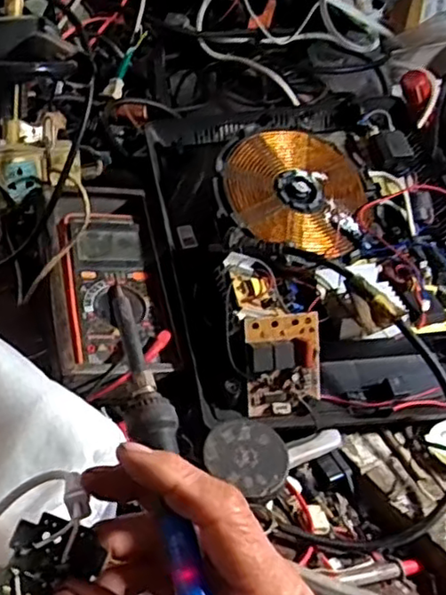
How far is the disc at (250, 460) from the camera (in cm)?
42.6
